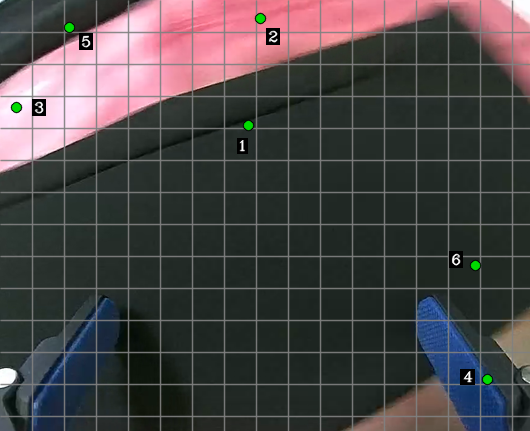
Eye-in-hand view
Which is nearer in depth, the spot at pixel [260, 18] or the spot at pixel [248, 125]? The spot at pixel [248, 125] is nearer.
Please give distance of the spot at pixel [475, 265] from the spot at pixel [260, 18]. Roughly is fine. Estimated: 166 millimeters.
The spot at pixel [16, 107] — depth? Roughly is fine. Its depth is about 193 millimeters.
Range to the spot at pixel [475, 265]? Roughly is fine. Around 109 millimeters.
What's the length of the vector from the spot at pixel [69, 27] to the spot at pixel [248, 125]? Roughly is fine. About 174 millimeters, straight-line.
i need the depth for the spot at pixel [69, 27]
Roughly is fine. The depth is 209 millimeters.
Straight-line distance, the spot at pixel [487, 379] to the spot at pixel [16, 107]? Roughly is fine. My estimate is 264 millimeters.
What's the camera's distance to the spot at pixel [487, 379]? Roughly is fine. I'd estimate 64 millimeters.
